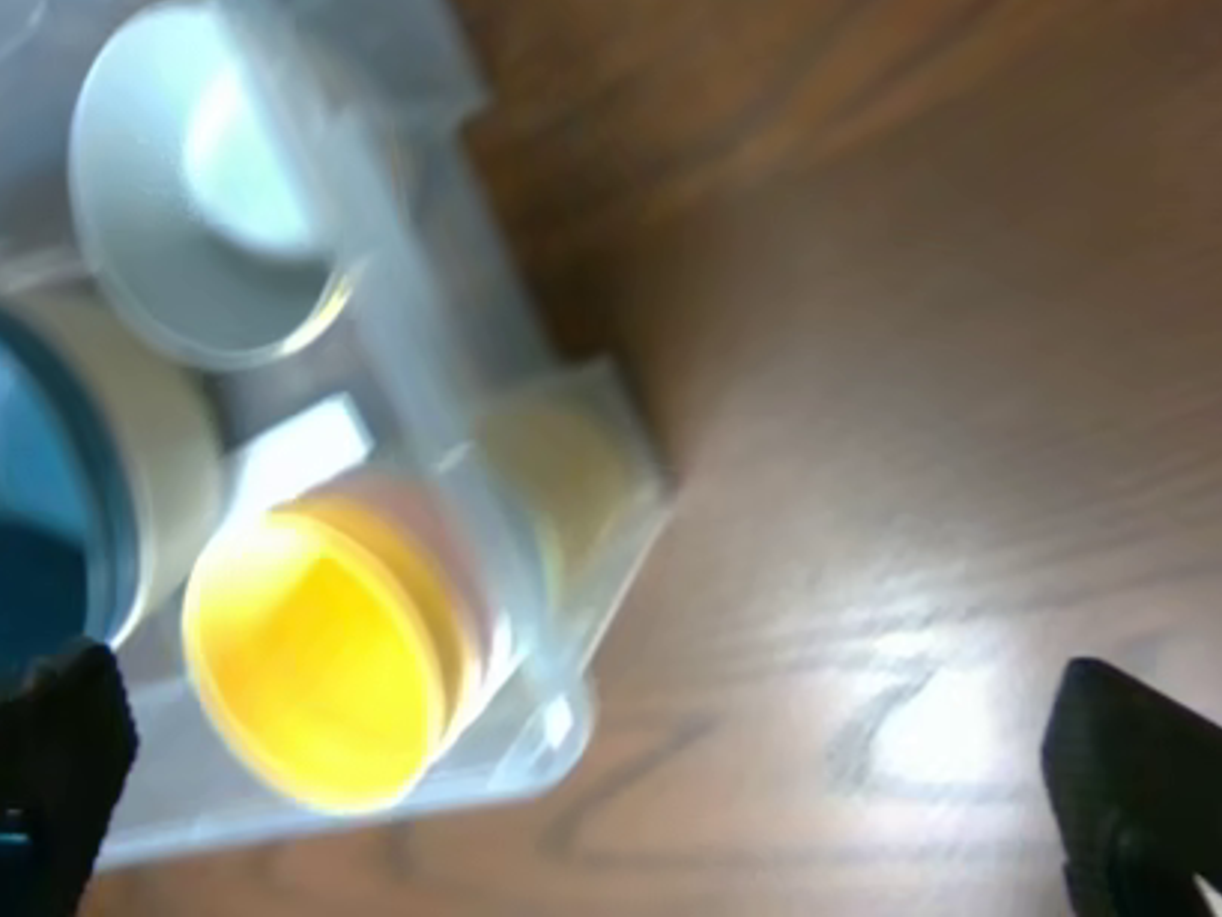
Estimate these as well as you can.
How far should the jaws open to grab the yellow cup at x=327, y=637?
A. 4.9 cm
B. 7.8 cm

B

